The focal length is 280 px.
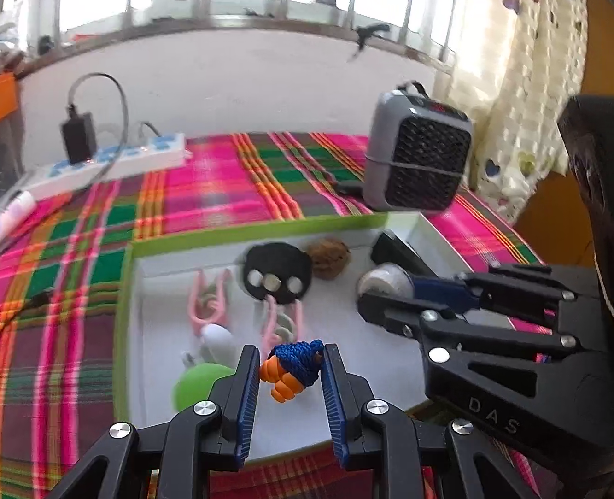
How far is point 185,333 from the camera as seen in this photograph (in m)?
0.159

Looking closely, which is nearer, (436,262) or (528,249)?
(436,262)

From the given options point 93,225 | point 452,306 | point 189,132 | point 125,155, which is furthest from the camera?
point 189,132

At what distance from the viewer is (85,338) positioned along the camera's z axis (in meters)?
0.140

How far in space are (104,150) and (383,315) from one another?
41.4 centimetres

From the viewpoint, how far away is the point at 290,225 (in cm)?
20.4

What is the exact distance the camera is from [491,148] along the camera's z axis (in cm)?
59.7

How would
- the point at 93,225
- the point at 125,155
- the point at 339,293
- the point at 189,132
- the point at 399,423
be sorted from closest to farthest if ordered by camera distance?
the point at 399,423, the point at 339,293, the point at 93,225, the point at 125,155, the point at 189,132

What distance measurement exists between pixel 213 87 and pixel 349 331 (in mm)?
481

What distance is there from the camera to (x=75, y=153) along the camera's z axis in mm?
271

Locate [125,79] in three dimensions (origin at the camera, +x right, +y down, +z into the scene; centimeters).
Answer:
(-30.9, -31.4, 35.8)

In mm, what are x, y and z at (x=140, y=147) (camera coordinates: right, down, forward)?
(-223, -146, 322)

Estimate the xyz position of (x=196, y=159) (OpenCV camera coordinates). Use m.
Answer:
(-0.149, -0.127, 0.356)

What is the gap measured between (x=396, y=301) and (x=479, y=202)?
0.378 meters

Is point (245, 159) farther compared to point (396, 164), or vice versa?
point (245, 159)

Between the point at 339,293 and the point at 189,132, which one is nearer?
the point at 339,293

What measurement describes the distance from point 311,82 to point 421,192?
0.368 meters

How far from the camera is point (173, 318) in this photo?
16.5 centimetres

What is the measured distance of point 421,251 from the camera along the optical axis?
24.8 cm

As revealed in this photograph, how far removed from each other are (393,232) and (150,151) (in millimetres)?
307

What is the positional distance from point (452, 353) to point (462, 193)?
408 millimetres

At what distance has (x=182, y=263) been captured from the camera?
187 mm

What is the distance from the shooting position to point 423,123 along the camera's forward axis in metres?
0.232
